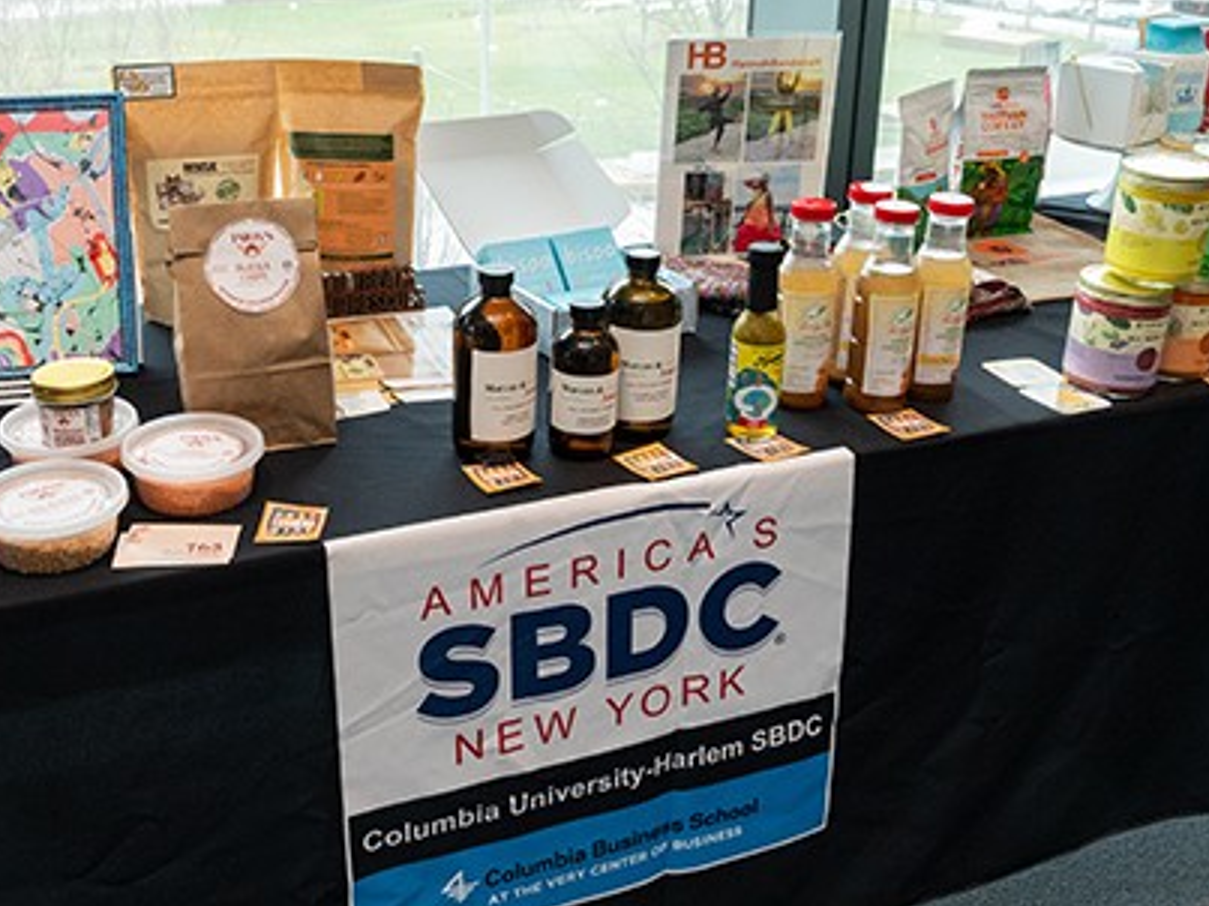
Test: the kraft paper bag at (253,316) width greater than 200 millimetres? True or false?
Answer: False.
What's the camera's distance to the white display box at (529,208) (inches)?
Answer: 64.8 inches.
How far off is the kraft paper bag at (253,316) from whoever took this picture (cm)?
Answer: 131.8 centimetres.
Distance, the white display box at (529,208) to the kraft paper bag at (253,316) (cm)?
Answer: 43.6 centimetres.
